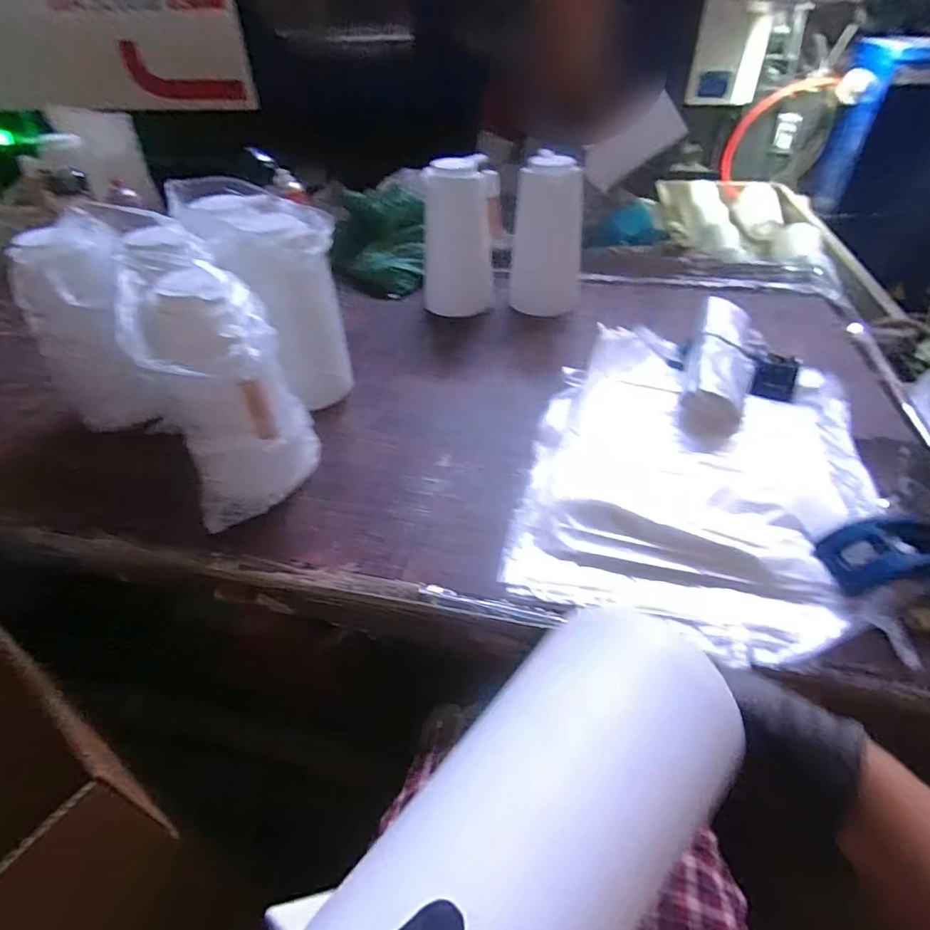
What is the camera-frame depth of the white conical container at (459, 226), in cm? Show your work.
Edge pixels: (459, 157), (459, 318)
True size across the line of sight ≈ 28.7 cm
Size in pixels = 318 - 157 = 161 px
Focal length ≈ 540 px
Depth = focal length * true size / size in pixels = 540 * 28.7 / 161 = 96.3 cm
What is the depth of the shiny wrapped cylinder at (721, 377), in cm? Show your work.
Edge pixels: (735, 305), (699, 437)
True size across the line of sight ≈ 19.6 cm
Size in pixels = sqrt((735 - 699)^2 + (437 - 305)^2) = 137 px
Depth = focal length * true size / size in pixels = 540 * 19.6 / 137 = 77.3 cm
